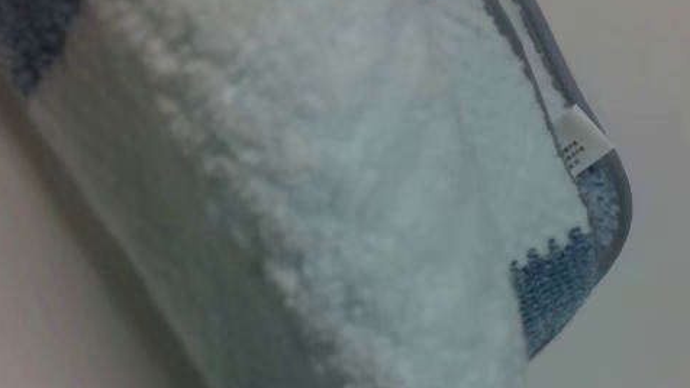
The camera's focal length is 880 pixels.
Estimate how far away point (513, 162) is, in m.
0.274
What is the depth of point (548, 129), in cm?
29.2
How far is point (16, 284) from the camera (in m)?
0.249
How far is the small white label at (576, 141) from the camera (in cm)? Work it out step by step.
Actual size ≈ 2.1 cm
Opposite edges: (559, 118), (593, 163)
Apparent size = √((593 − 559)² + (163 − 118)²) = 56 px
Distance = focal length × actual size / apparent size = 880 × 2.1 / 56 = 33.0 cm
